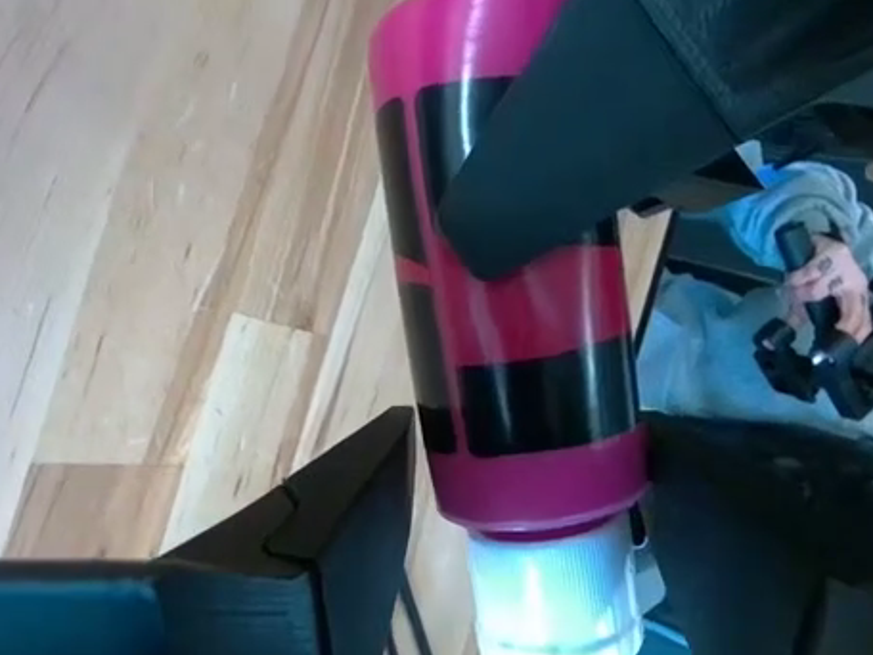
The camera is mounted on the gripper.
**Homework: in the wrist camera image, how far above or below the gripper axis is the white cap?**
Down 0.014 metres.

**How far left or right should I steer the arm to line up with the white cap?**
Right 0.003 metres.

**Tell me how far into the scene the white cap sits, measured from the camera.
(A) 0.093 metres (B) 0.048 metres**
(A) 0.093 metres

